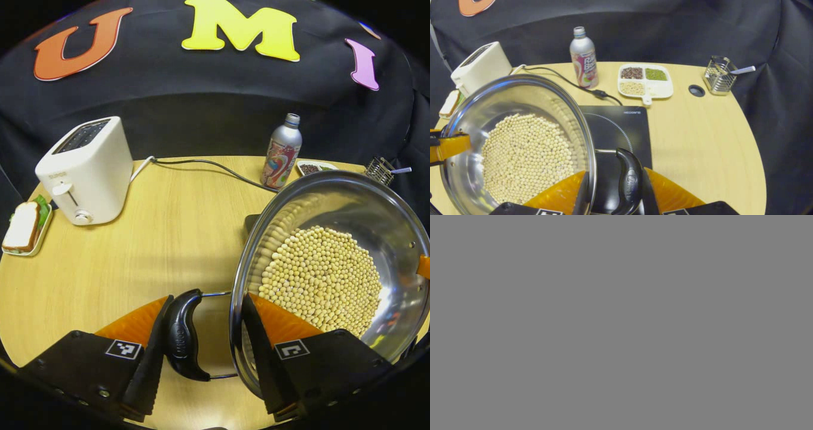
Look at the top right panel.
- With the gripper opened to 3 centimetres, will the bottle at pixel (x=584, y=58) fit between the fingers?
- No.
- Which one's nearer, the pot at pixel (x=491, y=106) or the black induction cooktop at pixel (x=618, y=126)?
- Should be the pot.
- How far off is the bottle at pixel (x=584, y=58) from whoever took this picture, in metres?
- About 0.374 metres.
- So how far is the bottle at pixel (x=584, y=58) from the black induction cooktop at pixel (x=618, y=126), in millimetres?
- roughly 209 millimetres
